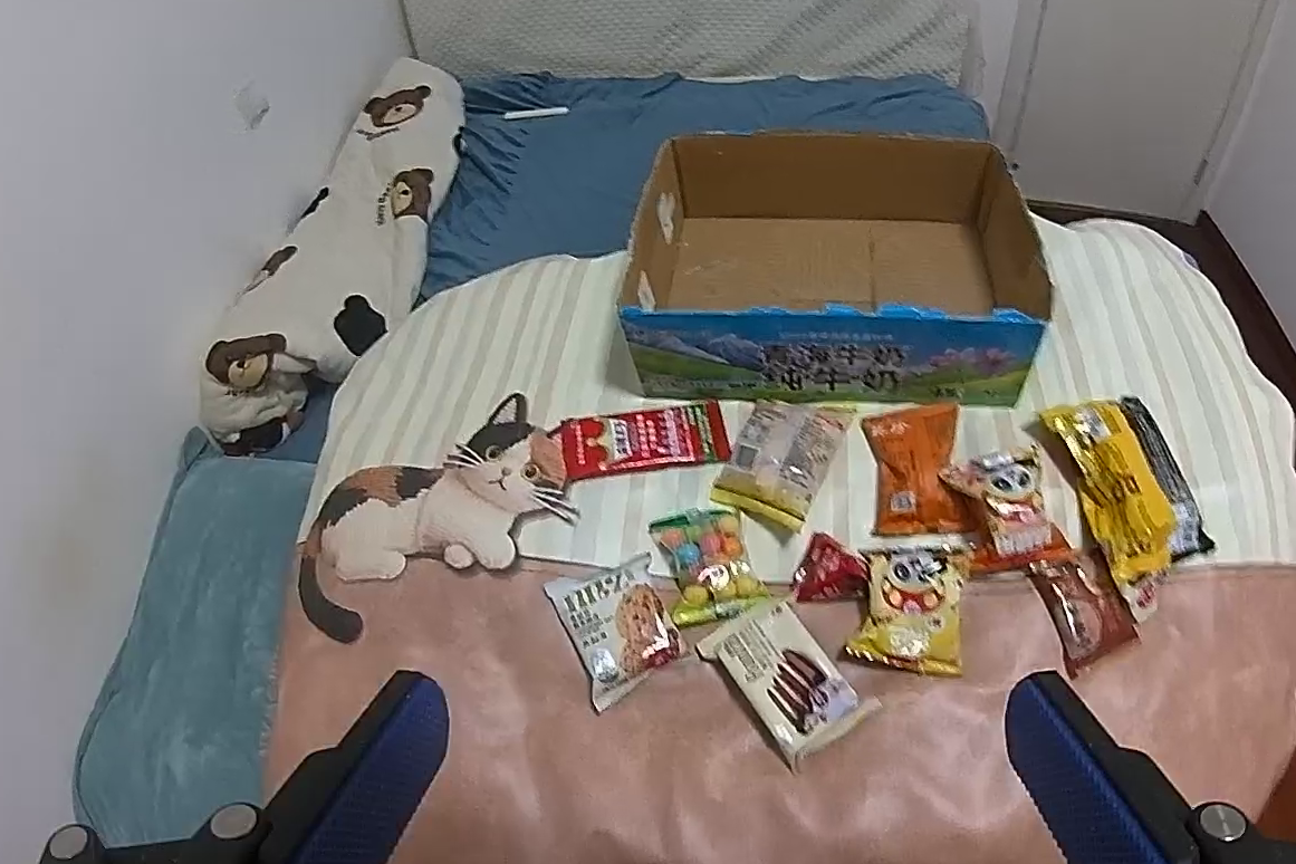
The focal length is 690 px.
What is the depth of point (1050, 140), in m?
1.741
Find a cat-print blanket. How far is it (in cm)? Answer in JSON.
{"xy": [718, 834], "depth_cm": 46.0}
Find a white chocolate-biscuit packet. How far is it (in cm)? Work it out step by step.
Position in the image: (789, 694)
Endpoints: (741, 619), (836, 739)
Span in pixels = √((836 − 741)² + (739 − 619)²) = 153 px
Physical span ≈ 11.8 cm
Distance from the camera = focal length × physical span ÷ span in pixels = 690 × 11.8 ÷ 153 = 53.2 cm
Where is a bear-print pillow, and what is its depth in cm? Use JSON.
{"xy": [344, 253], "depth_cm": 104.8}
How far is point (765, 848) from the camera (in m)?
0.453
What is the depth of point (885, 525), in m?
0.563
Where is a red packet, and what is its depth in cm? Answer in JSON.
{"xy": [645, 440], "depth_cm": 59.5}
